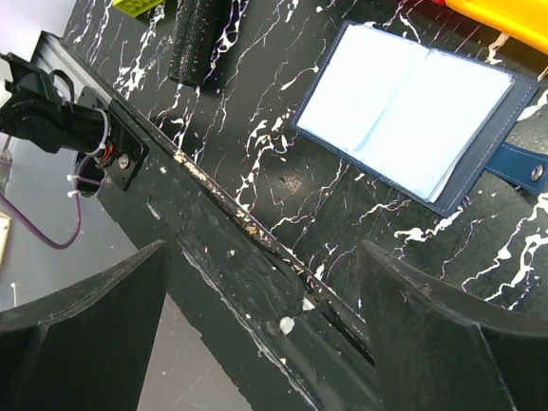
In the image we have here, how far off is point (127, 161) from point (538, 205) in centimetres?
43.8

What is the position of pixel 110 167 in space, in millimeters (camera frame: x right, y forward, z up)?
(-225, 506, 52)

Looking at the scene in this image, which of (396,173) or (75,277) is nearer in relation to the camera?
(396,173)

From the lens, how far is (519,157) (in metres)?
0.24

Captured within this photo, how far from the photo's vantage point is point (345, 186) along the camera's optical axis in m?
0.31

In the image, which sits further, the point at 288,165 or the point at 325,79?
the point at 288,165

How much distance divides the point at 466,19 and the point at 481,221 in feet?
0.48

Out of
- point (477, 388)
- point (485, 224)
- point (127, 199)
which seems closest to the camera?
point (477, 388)

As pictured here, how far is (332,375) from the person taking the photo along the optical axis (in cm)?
30.7

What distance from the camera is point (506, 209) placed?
246 mm

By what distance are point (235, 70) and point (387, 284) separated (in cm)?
33.4

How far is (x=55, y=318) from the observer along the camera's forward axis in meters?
0.07

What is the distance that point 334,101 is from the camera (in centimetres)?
31.3

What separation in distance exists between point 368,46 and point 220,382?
338 mm

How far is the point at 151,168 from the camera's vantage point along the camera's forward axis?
0.46 m

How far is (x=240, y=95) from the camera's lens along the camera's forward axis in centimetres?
38.6

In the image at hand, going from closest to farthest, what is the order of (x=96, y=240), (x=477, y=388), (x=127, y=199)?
(x=477, y=388) < (x=127, y=199) < (x=96, y=240)

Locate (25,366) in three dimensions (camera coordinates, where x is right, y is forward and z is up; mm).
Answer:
(-41, 60, -26)

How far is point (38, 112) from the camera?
412mm

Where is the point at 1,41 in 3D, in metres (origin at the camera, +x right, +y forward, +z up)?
(-0.475, 0.626, 0.286)

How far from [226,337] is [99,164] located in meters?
0.31

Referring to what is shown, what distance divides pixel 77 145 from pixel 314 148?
0.33 meters

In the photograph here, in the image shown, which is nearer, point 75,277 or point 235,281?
point 235,281
